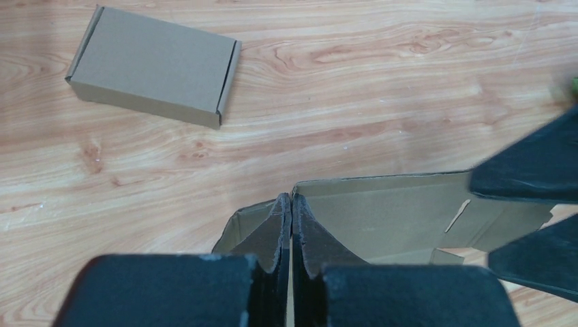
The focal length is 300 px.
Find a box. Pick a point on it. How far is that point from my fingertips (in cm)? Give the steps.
Where the fingertips would meet: at (291, 201), depth: about 14.9 cm
Box: at (153, 66), depth: about 26.1 cm
Ahead = object depth - fingertip depth = 26.1 - 14.9 = 11.2 cm
Right of the fingertips: about -12.4 cm
Down from the fingertips: about -10.7 cm
Total distance = sqrt(ahead^2 + right^2 + down^2) = sqrt(11.2^2 + (-12.4)^2 + (-10.7)^2) = 19.8 cm
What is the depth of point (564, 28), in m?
0.423
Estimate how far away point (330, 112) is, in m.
0.314
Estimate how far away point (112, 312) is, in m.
0.029
